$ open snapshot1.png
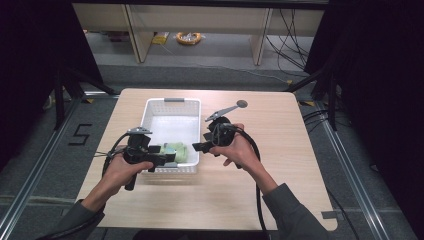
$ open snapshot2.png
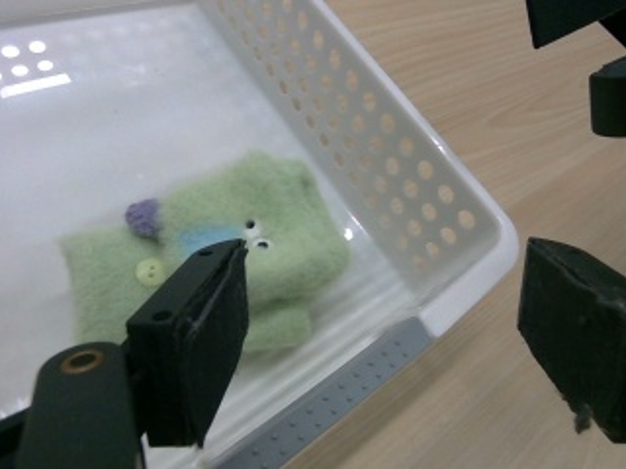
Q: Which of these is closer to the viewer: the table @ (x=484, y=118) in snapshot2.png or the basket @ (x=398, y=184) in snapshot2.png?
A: Looks like the basket.
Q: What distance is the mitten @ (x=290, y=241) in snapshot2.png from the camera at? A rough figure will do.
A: The mitten @ (x=290, y=241) in snapshot2.png sits about 7 inches away.
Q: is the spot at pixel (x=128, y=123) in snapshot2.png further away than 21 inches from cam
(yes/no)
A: no
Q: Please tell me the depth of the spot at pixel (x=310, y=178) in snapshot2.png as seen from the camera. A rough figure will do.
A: Roughly 8 inches.
